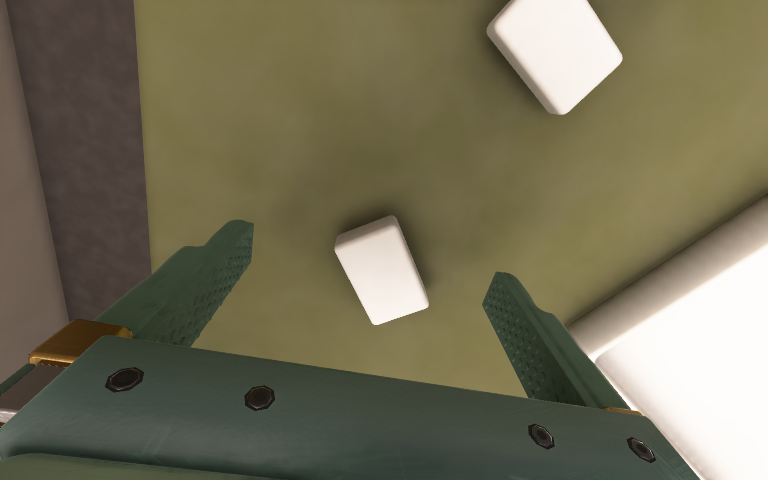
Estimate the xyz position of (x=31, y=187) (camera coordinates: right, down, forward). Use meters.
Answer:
(-0.933, -0.139, 0.870)

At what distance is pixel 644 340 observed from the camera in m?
0.21

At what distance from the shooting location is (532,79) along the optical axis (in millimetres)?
133

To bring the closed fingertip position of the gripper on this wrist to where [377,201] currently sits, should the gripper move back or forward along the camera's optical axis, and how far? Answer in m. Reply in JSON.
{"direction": "forward", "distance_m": 0.023}

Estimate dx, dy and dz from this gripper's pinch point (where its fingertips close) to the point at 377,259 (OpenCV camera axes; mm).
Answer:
(0, -2, 17)

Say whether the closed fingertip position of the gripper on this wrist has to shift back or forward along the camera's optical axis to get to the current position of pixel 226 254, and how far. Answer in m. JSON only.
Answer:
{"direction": "back", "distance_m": 0.037}

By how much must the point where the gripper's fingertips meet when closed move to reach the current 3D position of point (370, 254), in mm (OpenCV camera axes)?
(-3, -5, 16)

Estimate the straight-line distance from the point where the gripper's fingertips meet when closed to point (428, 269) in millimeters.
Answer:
51

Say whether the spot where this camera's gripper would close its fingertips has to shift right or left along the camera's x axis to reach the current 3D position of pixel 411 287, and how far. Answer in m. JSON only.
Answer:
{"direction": "right", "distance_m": 0.019}

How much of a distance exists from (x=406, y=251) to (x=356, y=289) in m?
0.03

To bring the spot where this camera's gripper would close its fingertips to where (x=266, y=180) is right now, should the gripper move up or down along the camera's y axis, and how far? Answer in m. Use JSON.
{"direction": "up", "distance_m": 0.043}

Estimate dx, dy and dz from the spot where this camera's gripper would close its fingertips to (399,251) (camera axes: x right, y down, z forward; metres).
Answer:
(0.012, -0.006, 0.015)

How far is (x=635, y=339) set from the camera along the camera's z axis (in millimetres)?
215

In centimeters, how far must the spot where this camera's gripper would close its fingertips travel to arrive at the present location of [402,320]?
7.0

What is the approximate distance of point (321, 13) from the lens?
139 millimetres

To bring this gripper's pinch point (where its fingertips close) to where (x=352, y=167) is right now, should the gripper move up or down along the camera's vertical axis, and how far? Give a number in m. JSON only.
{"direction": "up", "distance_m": 0.049}

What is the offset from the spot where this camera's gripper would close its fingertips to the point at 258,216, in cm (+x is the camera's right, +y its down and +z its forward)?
(-6.4, -2.5, 2.4)

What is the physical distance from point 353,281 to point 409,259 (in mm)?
32

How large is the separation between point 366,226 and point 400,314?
53mm

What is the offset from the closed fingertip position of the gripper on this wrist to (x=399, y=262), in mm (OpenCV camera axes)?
(12, -1, 18)
